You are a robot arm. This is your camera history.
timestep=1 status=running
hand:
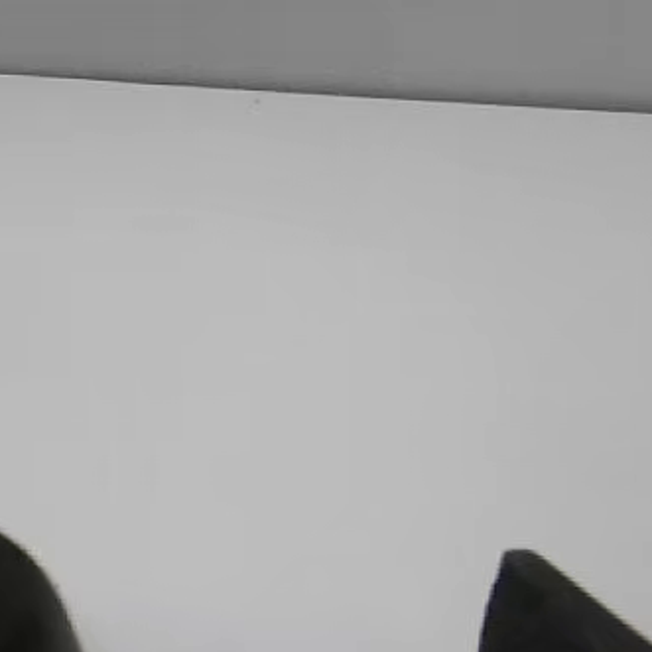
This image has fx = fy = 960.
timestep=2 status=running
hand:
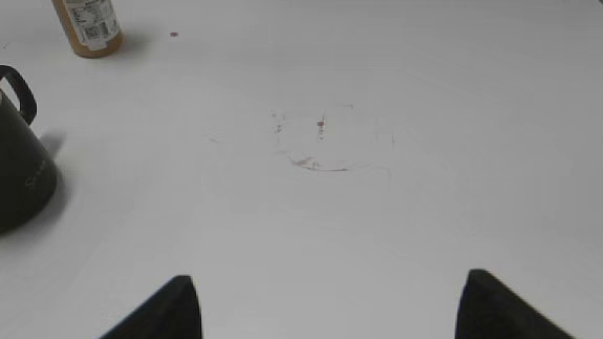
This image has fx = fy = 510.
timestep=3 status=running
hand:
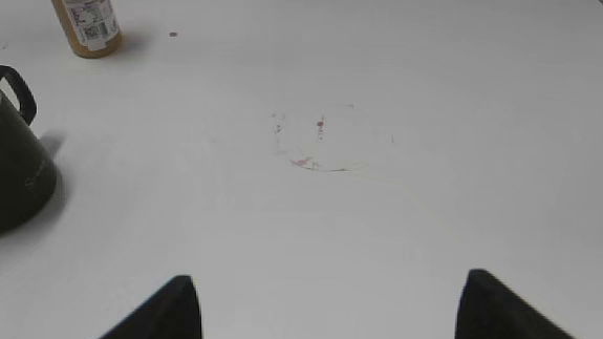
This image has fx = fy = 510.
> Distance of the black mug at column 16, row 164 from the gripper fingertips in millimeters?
330 mm
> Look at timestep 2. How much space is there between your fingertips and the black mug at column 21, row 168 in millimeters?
332 mm
